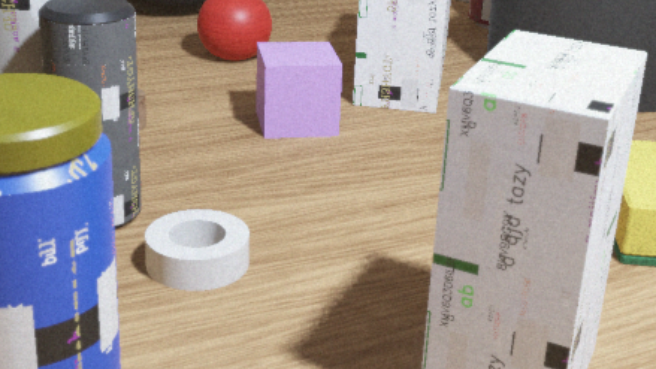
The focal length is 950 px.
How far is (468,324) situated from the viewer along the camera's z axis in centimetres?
40.1

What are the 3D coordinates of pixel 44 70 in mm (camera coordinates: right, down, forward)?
(-160, -64, 531)

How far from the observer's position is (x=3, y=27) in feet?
1.835

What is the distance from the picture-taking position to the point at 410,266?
54.8 cm

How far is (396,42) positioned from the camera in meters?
0.745

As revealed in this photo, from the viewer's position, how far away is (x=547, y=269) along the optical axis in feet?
1.229

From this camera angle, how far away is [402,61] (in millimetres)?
751

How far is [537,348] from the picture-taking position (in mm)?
391

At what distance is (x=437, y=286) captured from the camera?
1.313 ft

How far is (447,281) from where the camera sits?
39.7cm
